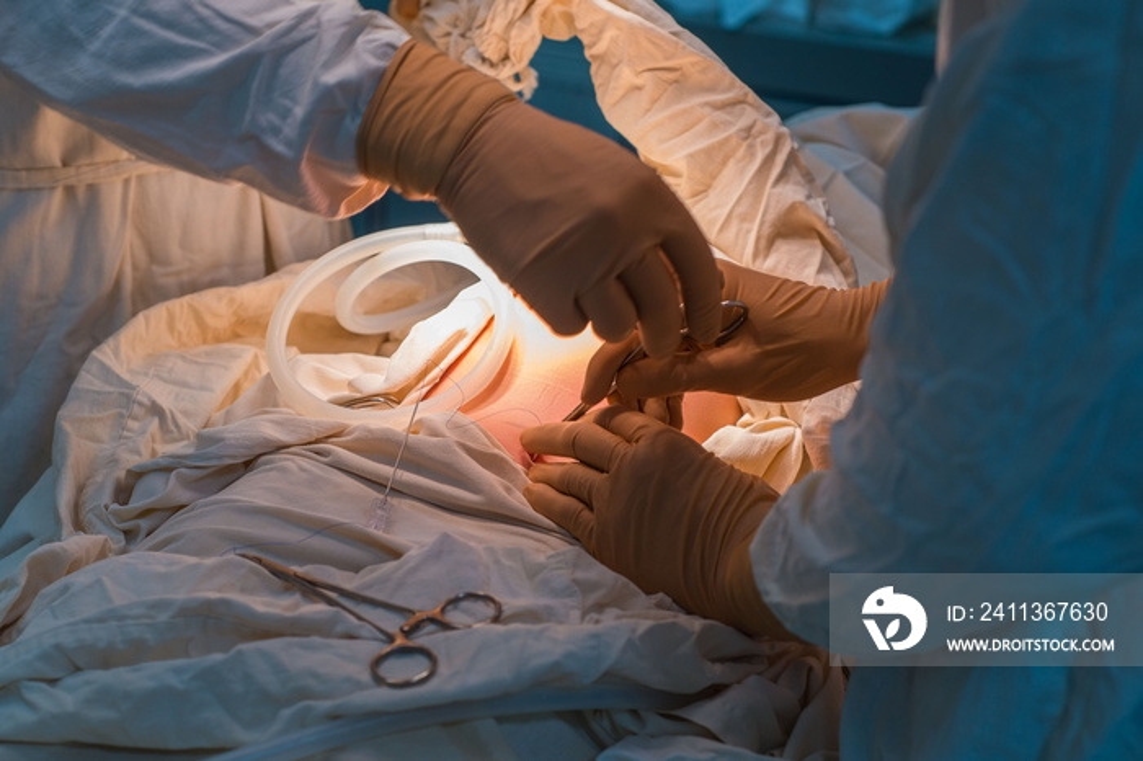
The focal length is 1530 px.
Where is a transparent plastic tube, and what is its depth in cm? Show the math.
Location: (348, 293)
Edge pixels: (266, 348), (502, 286)
Span in pixels = √((502 - 266)² + (348 - 286)²) = 244 px
Actual span ≈ 15.8 cm
Distance from the camera = focal length × actual span / span in pixels = 1530 × 15.8 / 244 = 99.1 cm
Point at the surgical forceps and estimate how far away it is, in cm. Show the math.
Location: (404, 631)
Edge pixels: (240, 556), (495, 621)
Span in pixels = √((495 - 240)² + (621 - 556)²) = 263 px
Actual span ≈ 13.0 cm
Distance from the camera = focal length × actual span / span in pixels = 1530 × 13.0 / 263 = 75.6 cm
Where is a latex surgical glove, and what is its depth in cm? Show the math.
Location: (544, 203)
Edge pixels: (381, 85), (717, 327)
Span in pixels = √((717 - 381)² + (327 - 85)²) = 414 px
Actual span ≈ 22.2 cm
Distance from the camera = focal length × actual span / span in pixels = 1530 × 22.2 / 414 = 82.0 cm
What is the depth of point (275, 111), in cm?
85.3
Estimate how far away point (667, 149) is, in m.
1.06
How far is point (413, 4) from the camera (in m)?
1.07
